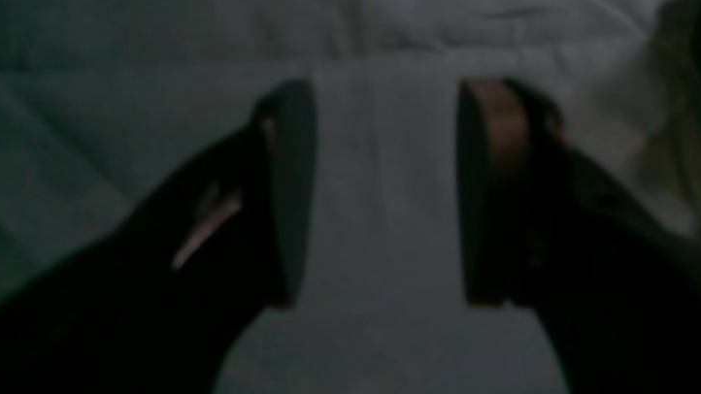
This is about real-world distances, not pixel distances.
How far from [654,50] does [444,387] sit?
0.620 ft

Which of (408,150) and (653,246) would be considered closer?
(653,246)

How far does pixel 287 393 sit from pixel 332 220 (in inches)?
2.68

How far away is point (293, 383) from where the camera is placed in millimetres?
211

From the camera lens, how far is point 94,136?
20.8 centimetres

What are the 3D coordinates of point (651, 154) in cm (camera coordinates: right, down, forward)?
(14.5, -2.0, 23.9)

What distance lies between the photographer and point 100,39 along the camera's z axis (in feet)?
0.689

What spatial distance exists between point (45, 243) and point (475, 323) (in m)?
0.168

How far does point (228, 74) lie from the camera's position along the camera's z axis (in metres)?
0.216

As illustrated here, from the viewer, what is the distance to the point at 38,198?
204 mm

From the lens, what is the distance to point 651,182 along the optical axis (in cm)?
23.8

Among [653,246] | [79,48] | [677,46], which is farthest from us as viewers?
[677,46]

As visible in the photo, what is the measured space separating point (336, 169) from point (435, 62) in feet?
0.213

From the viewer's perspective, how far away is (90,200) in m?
0.206

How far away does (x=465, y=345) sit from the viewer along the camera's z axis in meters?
0.221

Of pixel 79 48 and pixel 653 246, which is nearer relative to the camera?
pixel 653 246

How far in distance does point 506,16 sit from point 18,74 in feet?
0.655

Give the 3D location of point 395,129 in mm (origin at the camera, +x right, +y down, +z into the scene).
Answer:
(20, -29, 223)

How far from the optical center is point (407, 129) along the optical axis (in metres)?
0.224

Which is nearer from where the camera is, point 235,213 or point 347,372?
point 235,213

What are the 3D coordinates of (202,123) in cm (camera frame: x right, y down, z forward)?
(-5.7, -2.9, 21.3)

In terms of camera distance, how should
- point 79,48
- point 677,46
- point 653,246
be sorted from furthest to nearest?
point 677,46 → point 79,48 → point 653,246
